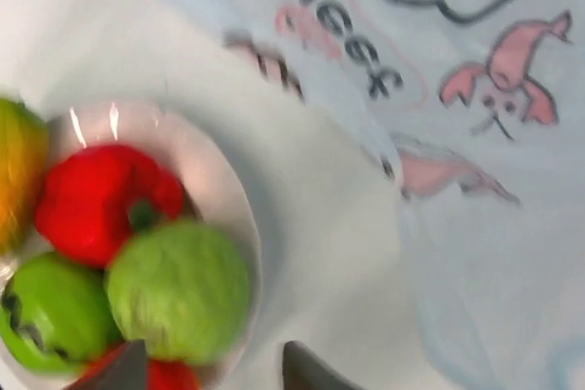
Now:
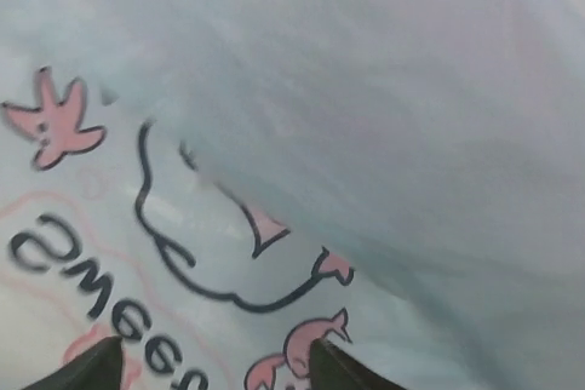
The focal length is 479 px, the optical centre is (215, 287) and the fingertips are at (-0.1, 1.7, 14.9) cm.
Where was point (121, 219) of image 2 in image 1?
out of view
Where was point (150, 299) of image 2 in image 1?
[352, 6]
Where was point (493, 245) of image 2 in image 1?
out of view
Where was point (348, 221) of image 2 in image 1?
out of view
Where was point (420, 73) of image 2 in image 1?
out of view
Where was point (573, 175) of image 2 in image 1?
out of view
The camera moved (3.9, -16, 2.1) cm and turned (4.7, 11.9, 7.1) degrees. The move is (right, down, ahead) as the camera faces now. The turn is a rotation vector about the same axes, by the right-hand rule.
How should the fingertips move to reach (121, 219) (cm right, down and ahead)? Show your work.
Same point in image 1: out of view, so can't triangulate
Estimated depth ≈ 29.5 cm
Right of the camera = (x − centre x) × depth ÷ focal length = (121 − 215) × 29.5 ÷ 479 = -5.8 cm
Down from the camera = (y − centre y) × depth ÷ focal length = (219 − 287) × 29.5 ÷ 479 = -4.2 cm
From the fingertips = (right, down, depth) − fingertips = (-5.8, -4.2, 29.5) − (-0.1, 1.7, 14.9) = (-5.7, -5.9, 14.6) cm
Would closing now pinch that exact spot? no
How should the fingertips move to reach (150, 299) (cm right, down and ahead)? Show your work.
Same point in image 1: (352, 6)
Lens distortion: small
With the camera's turn undone = (352, 6) rotated by (-4.7, -11.9, -7.1) degrees = (215, 56)
Shift in y = 56 − 299 = -243 px
Pixels from centre = 56 − 287 = -231 px
Depth = (focal length × move down − pixels from centre × move ahead) ÷ shift = (479 × (-16) − (-231) × 2.1) ÷ (-243) = (-7664 − (-485.1)) ÷ (-243) = -7178.9 ÷ (-243) = 29.5 cm
Right of the camera = (x − centre x) × depth ÷ focal length = (150 − 215) × 29.5 ÷ 479 = -4.0 cm
Down from the camera = (y − centre y) × depth ÷ focal length = (299 − 287) × 29.5 ÷ 479 = 0.7 cm
From the fingertips = (right, down, depth) − fingertips = (-4.0, 0.7, 29.5) − (-0.1, 1.7, 14.9) = (-3.9, -1.0, 14.6) cm
Would closing now pinch that exact spot? no
